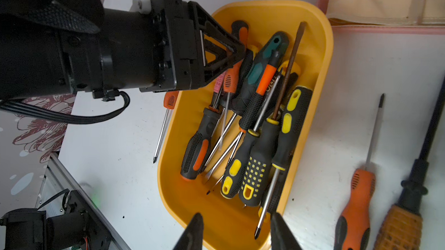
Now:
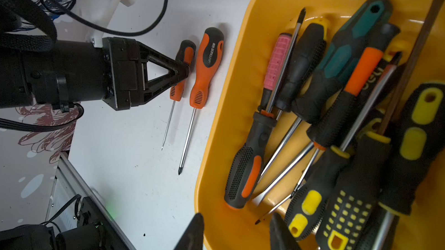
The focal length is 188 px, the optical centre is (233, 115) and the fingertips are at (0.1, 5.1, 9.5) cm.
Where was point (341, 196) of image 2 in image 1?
[250, 160]
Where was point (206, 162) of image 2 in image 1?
[165, 146]
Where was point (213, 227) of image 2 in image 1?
[171, 195]
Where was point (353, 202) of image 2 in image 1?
[256, 163]
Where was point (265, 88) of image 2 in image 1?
[214, 92]
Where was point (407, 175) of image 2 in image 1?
[284, 143]
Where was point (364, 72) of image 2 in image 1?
[267, 80]
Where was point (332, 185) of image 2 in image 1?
[247, 154]
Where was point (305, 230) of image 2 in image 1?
[232, 188]
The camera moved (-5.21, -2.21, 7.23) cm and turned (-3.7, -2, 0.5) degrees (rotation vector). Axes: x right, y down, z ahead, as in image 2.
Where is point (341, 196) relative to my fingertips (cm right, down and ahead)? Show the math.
Same point in image 1: (250, 160)
Lens distortion: small
Without the rotation = (250, 160) rotated by (3.7, 2, -0.5) degrees = (257, 147)
Disparity in x = 257 - 341 = -84 px
Pixels from centre = 257 - 233 = 24 px
Depth = (focal length * move right - pixels from centre * move ahead) / disparity = (188 * (-5.21) - 24 * 7.23) / (-84) = (-979.48 - 173.52) / (-84) = -1153 / (-84) = 13.7 cm
Right of the camera: about 7.9 cm
Down from the camera: about 5.5 cm
Offset = (right, down, depth) - fingertips = (7.9, 5.5, 13.7) - (0.1, 5.1, 9.5) = (7.8, 0.4, 4.2) cm
If I closed now, would that point be between the fingertips? no
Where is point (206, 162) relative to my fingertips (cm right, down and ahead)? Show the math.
Same point in image 1: (165, 146)
Lens distortion: small
Without the rotation = (165, 146) rotated by (3.7, 2, -0.5) degrees = (173, 134)
Disparity in x = 173 - 206 = -33 px
Pixels from centre = 173 - 233 = -60 px
Depth = (focal length * move right - pixels from centre * move ahead) / disparity = (188 * (-5.21) - (-60) * 7.23) / (-33) = (-979.48 - (-433.8)) / (-33) = -545.68 / (-33) = 16.5 cm
Right of the camera: about -2.4 cm
Down from the camera: about 3.9 cm
Offset = (right, down, depth) - fingertips = (-2.4, 3.9, 16.5) - (0.1, 5.1, 9.5) = (-2.5, -1.2, 7.0) cm
If I closed now, would that point be between the fingertips? no
